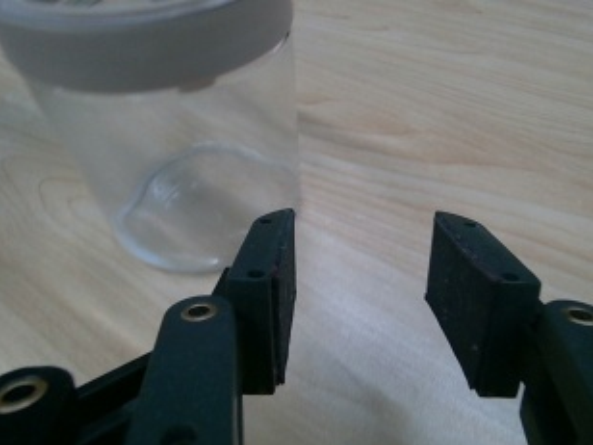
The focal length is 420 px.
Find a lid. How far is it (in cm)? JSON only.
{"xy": [89, 45], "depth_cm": 8.9}
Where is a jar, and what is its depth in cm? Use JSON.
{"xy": [160, 78], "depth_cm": 9.6}
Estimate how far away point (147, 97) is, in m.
0.100
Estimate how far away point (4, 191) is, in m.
0.184
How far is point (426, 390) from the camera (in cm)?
12.9
